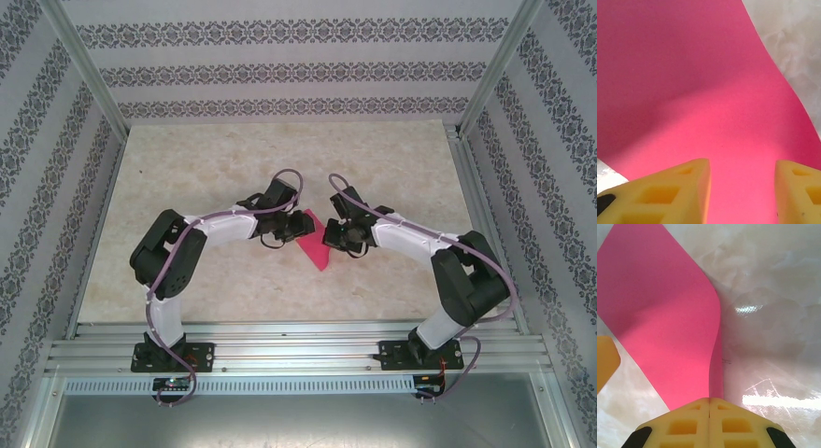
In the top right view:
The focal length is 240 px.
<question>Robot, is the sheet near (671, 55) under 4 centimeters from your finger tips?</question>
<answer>Nope</answer>
